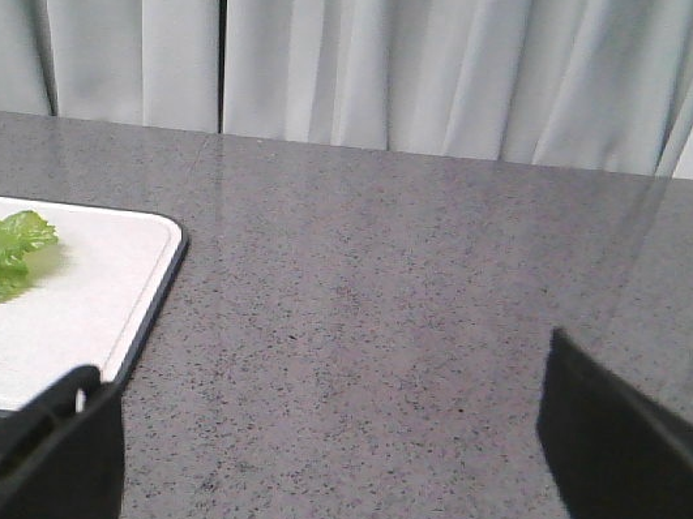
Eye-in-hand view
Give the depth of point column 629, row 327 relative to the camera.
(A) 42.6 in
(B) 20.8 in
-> B
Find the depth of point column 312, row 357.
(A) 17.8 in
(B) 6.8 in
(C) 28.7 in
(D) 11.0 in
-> A
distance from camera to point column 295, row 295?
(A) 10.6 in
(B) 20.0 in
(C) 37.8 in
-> B
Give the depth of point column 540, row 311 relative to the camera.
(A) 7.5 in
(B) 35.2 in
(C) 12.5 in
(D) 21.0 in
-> D
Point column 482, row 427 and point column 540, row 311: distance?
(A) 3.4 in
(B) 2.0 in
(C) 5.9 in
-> C
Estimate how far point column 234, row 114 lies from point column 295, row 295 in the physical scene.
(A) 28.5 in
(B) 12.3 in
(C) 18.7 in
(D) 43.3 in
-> B
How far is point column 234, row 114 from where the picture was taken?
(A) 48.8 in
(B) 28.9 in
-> B
